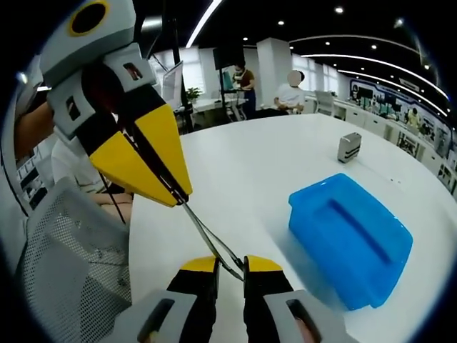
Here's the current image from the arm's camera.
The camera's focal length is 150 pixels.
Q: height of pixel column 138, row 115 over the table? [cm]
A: 16.8 centimeters.
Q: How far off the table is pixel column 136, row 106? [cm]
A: 17.3 centimeters.
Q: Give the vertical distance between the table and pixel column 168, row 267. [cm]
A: 0.0 centimeters.
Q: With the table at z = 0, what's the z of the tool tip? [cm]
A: 4.8 centimeters.
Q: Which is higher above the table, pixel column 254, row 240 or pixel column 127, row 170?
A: Pixel column 127, row 170.
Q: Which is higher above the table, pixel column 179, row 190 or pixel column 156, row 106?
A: Pixel column 156, row 106.
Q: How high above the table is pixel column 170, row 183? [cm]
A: 13.4 centimeters.
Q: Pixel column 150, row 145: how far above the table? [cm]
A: 15.2 centimeters.
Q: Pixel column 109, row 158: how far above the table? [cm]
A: 15.5 centimeters.
